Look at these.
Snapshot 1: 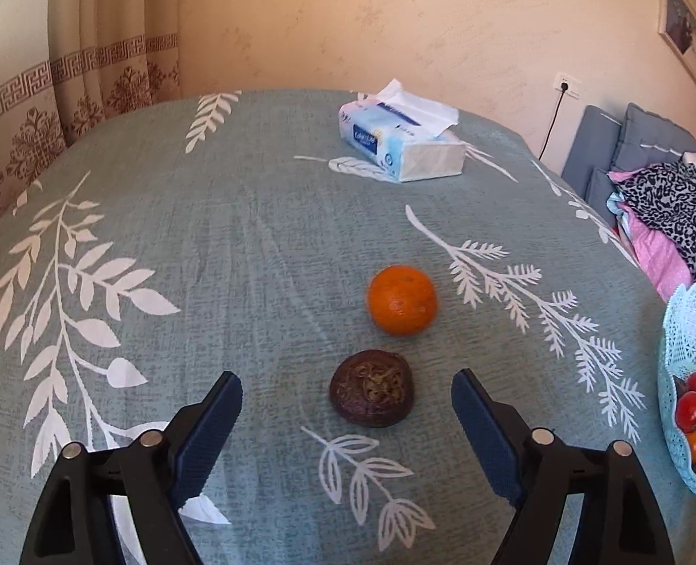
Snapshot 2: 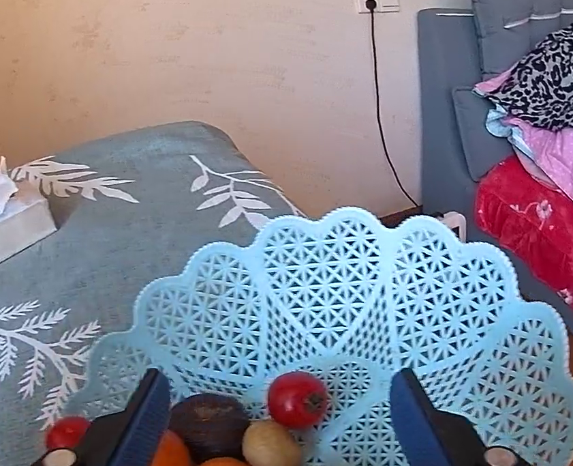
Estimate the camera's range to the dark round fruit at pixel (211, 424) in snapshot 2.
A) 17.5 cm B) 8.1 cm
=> A
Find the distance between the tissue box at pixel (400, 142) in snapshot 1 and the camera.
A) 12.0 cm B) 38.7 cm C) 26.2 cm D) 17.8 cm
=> C
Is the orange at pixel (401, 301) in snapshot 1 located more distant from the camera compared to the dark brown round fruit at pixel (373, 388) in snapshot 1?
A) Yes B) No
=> A
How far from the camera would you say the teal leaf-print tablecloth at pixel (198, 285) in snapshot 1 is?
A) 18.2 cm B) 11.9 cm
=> A
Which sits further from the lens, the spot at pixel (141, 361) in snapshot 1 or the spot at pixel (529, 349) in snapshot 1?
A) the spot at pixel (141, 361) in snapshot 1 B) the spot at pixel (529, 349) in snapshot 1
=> B
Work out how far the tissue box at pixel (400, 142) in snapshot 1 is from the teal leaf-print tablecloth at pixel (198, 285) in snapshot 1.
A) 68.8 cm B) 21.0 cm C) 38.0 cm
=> B
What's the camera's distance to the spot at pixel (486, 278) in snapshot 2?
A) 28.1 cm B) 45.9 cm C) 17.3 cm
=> C
